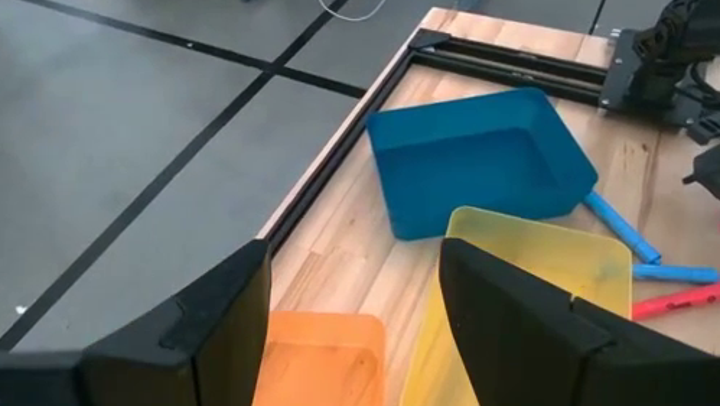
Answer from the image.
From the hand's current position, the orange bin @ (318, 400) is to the left.
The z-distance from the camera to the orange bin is 492 millimeters.
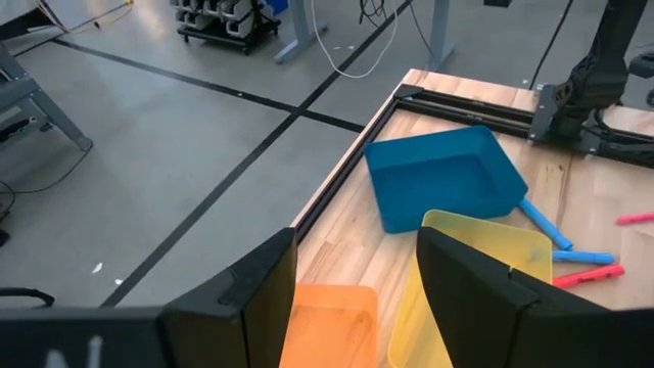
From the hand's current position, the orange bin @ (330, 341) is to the left.
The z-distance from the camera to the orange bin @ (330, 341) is 495 millimeters.
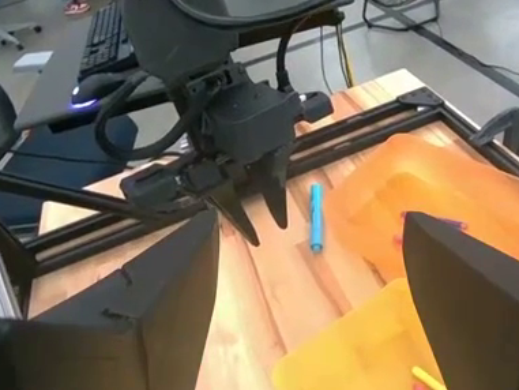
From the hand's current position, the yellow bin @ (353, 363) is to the right.
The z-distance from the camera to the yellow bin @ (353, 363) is 492 millimeters.
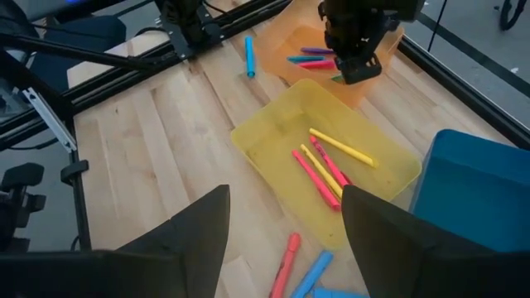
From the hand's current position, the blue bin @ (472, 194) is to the right.
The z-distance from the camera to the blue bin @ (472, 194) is 413 millimeters.
